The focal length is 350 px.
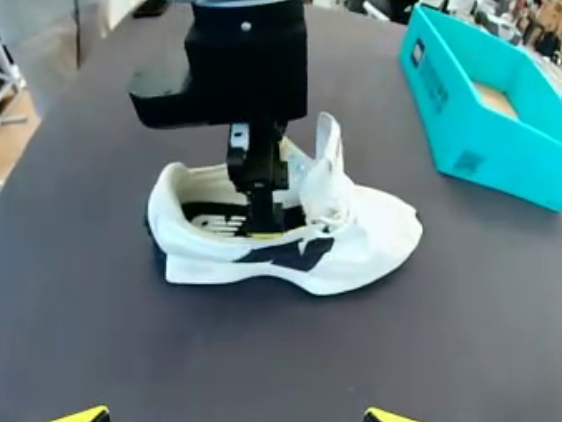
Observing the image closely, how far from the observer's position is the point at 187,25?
0.698 m

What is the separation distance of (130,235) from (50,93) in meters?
0.791

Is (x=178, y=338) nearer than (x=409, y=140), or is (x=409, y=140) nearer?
(x=178, y=338)

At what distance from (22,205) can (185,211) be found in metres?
0.261

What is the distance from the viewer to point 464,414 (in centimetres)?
30.3

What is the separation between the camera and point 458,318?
1.214 feet

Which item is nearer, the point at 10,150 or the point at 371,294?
the point at 371,294

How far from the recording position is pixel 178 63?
210mm

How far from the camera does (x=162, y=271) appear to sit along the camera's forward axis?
358mm

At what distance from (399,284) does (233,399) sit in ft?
0.738

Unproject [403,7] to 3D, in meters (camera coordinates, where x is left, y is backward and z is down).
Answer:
(-0.665, -1.563, -1.113)

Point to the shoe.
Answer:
(340,235)

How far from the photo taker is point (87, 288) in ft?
1.099

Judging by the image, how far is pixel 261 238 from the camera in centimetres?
30.4

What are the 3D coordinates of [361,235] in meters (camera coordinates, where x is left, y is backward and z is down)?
(-0.076, -0.325, 0.021)

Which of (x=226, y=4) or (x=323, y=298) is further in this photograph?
(x=323, y=298)

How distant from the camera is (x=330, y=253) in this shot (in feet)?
1.094

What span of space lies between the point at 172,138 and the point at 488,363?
50.8cm
